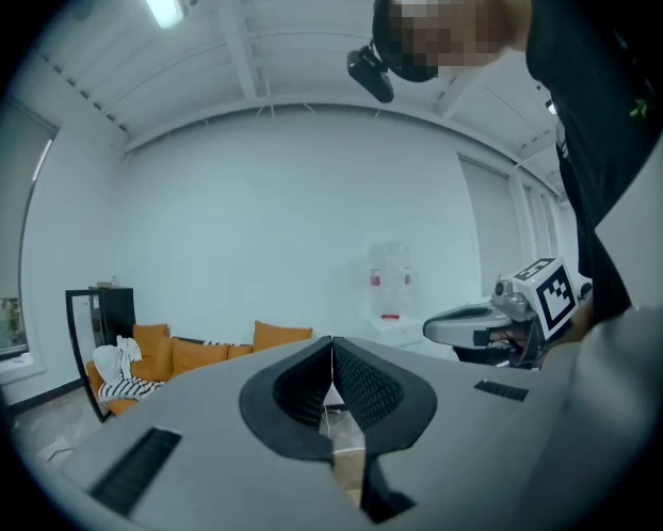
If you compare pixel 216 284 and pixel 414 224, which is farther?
pixel 414 224

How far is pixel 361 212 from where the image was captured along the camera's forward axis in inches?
50.37

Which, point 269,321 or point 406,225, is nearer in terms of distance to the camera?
point 269,321

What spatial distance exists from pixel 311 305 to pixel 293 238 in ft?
1.77

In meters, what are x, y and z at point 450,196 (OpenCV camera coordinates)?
(1.261, -0.719, 1.381)

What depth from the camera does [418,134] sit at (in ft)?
4.60

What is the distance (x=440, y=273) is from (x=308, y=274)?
1.19 metres

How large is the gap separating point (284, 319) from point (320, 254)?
1.898ft

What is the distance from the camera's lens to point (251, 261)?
3.872 feet

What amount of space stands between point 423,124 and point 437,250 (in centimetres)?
164.1

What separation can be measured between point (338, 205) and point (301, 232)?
1.262 ft

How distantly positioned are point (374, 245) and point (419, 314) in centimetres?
72.2

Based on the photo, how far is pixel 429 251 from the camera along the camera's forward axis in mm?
1317

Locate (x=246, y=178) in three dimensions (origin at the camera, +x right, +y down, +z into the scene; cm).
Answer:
(-75.2, -76.7, 120.7)

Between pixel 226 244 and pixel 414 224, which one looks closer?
pixel 226 244

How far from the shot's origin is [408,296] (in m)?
0.96

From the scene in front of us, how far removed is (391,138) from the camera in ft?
4.46

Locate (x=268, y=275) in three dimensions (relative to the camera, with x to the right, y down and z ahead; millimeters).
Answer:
(-490, 80, 1187)

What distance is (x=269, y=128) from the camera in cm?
124.8

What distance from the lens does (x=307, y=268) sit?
121.6cm

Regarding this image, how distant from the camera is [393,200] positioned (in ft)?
4.30
